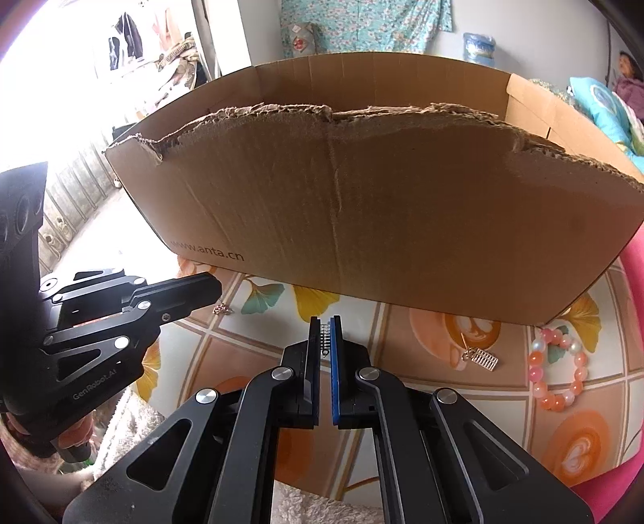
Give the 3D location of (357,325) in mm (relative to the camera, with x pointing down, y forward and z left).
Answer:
(37, 146, -17)

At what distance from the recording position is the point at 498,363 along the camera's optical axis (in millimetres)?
118

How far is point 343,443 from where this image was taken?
0.11 meters

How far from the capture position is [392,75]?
7.69 inches

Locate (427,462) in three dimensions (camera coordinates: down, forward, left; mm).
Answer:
(47, 42, -24)

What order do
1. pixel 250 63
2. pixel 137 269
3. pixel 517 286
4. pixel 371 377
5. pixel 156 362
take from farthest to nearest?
pixel 250 63 > pixel 137 269 > pixel 156 362 > pixel 517 286 > pixel 371 377

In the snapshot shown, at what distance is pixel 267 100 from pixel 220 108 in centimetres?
7.2

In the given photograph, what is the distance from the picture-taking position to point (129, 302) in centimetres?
12.5

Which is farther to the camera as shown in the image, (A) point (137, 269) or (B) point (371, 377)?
(A) point (137, 269)

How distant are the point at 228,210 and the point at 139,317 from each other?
0.08 meters

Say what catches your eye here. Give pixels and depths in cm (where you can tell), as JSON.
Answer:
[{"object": "patterned counter", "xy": [419, 359], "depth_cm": 12.9}, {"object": "small silver trinket", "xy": [325, 342]}, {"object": "whole pink bead bracelet", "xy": [558, 369]}, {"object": "silver comb-shaped pendant", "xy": [481, 358], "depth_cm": 12.3}]

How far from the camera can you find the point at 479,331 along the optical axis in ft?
0.44

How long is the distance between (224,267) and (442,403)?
0.17 m

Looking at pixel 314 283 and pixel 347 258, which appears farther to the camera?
pixel 314 283

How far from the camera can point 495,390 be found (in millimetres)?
108

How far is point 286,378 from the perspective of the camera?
0.258 ft

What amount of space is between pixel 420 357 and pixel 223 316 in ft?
0.43

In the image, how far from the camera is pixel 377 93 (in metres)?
0.22
